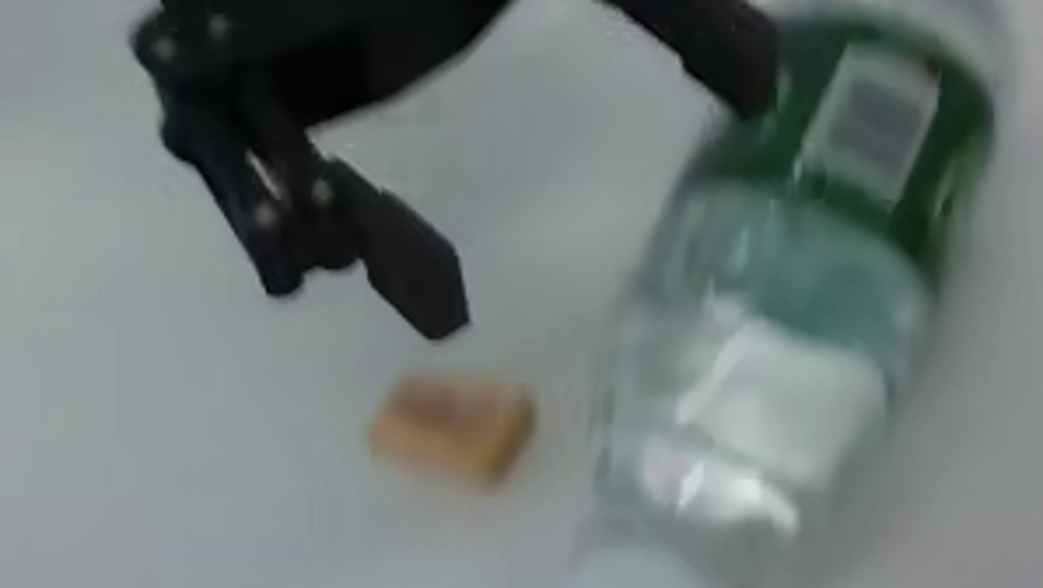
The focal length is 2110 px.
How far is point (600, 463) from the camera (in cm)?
41.3
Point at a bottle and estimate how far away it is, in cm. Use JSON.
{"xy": [771, 327], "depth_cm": 41.0}
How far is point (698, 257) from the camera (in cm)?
42.2
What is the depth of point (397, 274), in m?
0.37
